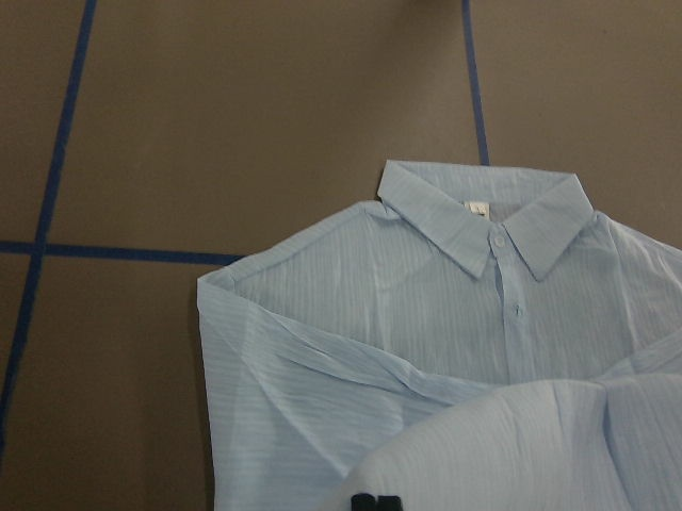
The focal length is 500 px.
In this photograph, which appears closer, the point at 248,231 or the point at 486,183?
the point at 248,231

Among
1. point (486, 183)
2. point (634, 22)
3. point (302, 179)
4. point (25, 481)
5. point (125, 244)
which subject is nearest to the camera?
point (25, 481)

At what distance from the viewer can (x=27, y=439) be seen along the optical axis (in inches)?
13.84

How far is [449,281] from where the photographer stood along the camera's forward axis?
45.2 centimetres

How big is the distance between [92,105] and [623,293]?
0.531 metres

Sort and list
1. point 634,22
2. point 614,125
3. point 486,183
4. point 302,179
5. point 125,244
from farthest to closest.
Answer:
point 634,22 → point 614,125 → point 486,183 → point 302,179 → point 125,244

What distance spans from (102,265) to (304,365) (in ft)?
0.600

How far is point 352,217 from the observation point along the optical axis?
1.498 feet

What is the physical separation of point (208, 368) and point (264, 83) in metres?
0.282

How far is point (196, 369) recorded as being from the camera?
38.9cm

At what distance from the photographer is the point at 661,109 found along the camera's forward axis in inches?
22.95

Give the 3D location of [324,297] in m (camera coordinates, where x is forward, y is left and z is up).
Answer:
(0.423, 0.015, -0.033)

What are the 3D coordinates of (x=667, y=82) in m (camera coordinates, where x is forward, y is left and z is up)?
(0.601, -0.398, 0.215)

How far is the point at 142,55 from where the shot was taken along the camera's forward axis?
1.564 ft

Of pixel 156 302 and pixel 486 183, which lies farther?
pixel 486 183

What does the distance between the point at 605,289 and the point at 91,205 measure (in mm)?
477

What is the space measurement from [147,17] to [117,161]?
0.165m

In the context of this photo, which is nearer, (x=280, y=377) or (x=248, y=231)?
(x=280, y=377)

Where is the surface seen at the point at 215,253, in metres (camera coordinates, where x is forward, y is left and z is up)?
(0.423, 0.107, 0.004)

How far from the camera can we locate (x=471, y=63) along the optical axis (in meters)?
0.551

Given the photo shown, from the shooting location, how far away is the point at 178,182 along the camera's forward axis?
0.439m

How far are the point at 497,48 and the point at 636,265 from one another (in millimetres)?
283

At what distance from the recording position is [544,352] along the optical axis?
17.47 inches
